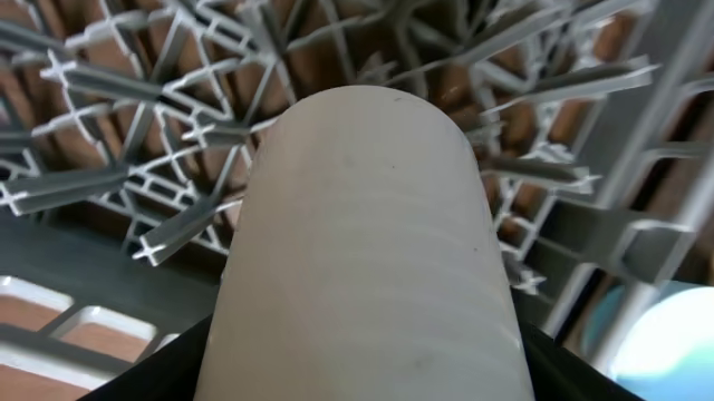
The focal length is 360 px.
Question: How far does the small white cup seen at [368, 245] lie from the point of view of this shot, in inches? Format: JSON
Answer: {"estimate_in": 2.7}

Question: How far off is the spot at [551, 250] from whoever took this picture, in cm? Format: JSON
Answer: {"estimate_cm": 23.8}

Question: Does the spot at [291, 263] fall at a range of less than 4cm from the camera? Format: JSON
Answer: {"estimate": false}

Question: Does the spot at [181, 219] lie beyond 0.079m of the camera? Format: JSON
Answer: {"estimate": true}

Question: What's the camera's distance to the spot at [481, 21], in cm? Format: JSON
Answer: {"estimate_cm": 22.4}

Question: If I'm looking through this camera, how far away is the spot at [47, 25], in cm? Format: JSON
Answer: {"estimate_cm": 20.3}

